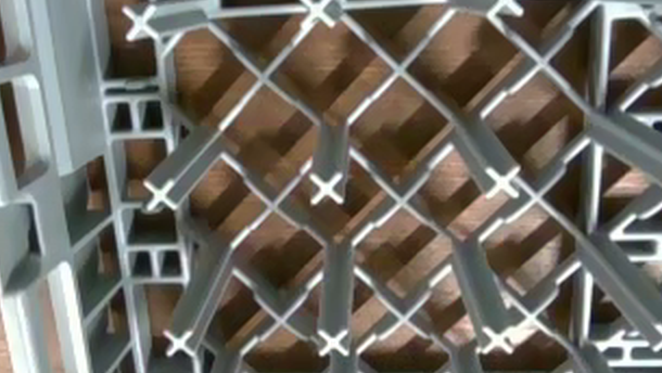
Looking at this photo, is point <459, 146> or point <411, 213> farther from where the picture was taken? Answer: point <411, 213>
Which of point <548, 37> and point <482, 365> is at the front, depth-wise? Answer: point <548, 37>
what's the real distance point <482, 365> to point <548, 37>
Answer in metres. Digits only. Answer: 0.154
